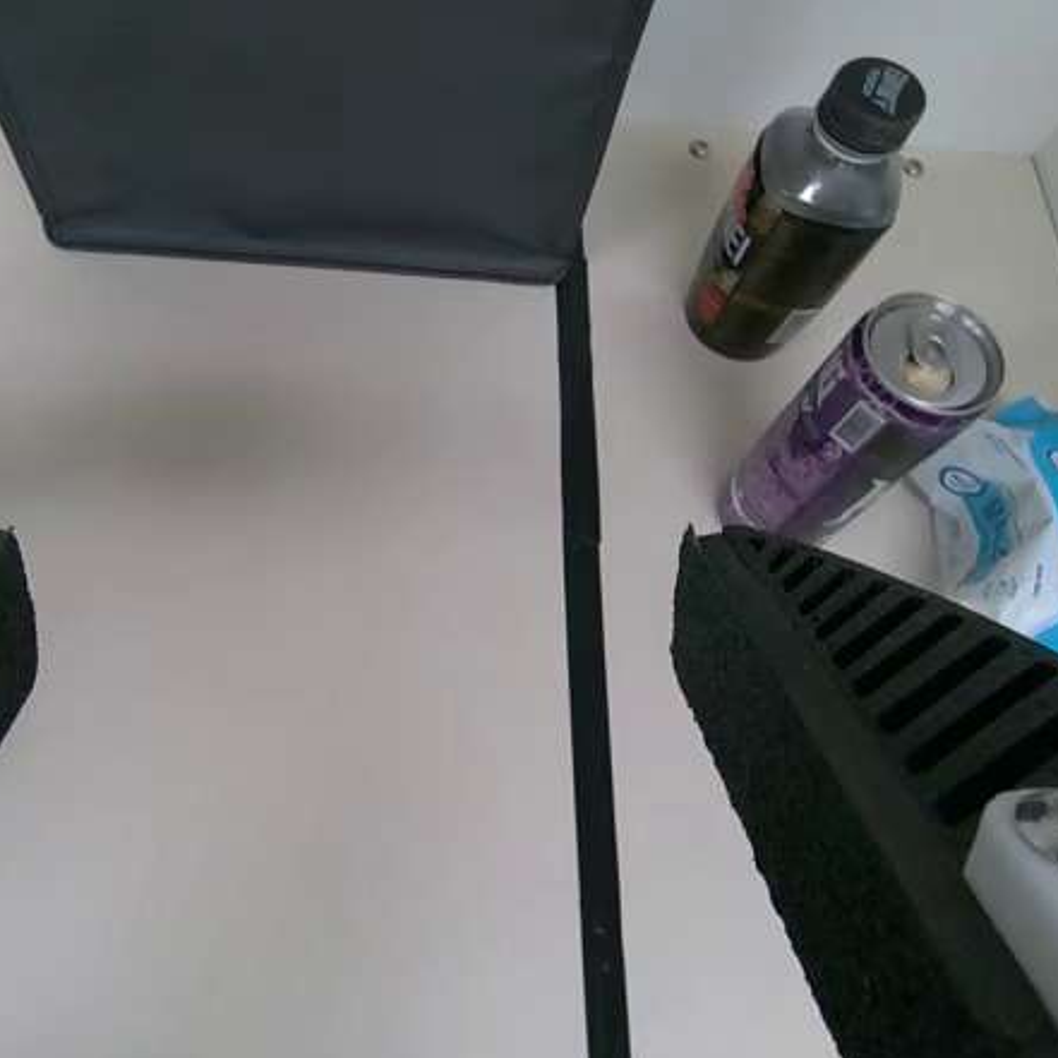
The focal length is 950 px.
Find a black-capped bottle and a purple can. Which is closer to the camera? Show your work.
Black-capped bottle: pixel (800, 221), depth ≈ 43.0 cm
Purple can: pixel (852, 428), depth ≈ 37.1 cm
Depths: 37.1 < 43.0
Answer: purple can
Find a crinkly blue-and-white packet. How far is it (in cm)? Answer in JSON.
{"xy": [1044, 536], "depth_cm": 41.6}
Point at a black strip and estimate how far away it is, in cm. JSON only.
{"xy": [584, 521], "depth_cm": 48.1}
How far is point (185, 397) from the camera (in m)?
0.49
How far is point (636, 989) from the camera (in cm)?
39.1
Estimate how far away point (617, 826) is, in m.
0.42
